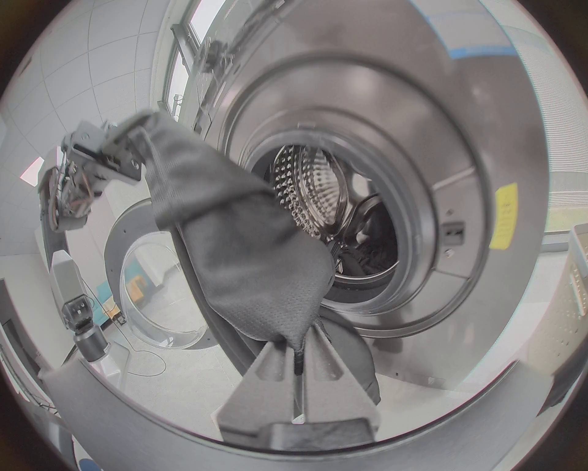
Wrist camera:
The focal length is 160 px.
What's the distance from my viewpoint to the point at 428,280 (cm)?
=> Approx. 14.5 centimeters
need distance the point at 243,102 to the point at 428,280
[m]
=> Approx. 0.326 meters
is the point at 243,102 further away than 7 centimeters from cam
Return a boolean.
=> True
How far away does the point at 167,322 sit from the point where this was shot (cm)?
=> Approx. 34.4 centimeters
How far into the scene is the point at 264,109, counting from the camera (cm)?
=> Approx. 16.7 centimeters
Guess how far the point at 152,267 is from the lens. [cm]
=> Approx. 31.0 centimeters
